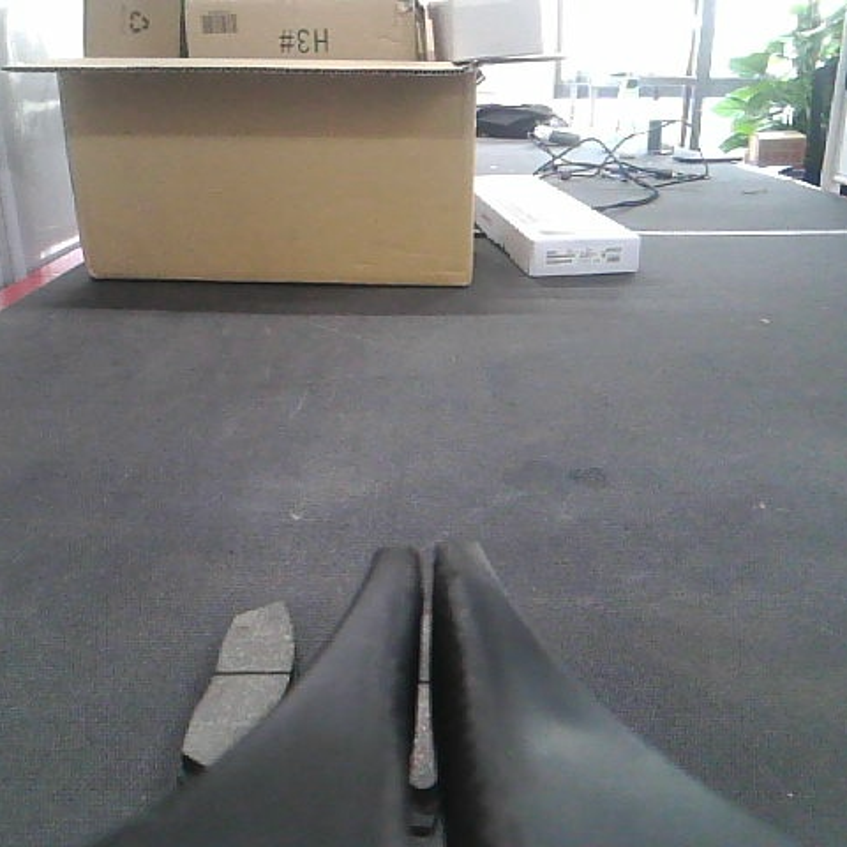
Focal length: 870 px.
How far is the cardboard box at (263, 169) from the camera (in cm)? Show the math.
Real size ≈ 44.2 cm
Opposite edges: (71, 166), (471, 174)
Apparent size = √((471 − 71)² + (174 − 166)²) = 400 px
Distance = focal length × real size / apparent size = 870 × 44.2 / 400 = 96.1 cm
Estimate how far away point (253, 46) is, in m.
0.957
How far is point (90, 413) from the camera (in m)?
0.654
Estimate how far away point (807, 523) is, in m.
0.501
